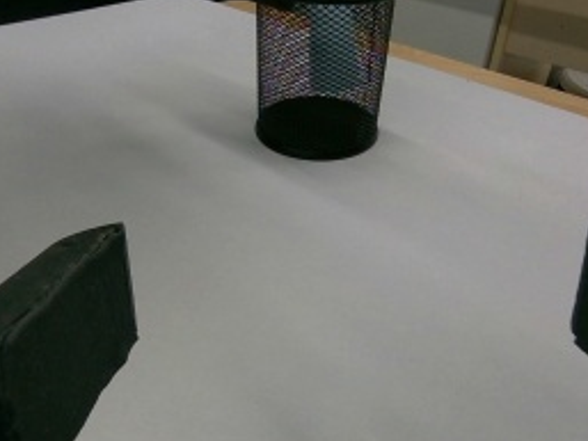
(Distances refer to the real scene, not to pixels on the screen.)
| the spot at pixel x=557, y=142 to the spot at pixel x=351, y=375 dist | 9.7 inches. |
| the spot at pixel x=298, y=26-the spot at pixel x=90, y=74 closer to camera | The spot at pixel x=298, y=26. |
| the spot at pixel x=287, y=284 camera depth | 8.7 inches. |
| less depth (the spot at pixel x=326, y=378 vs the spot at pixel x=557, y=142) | The spot at pixel x=326, y=378. |
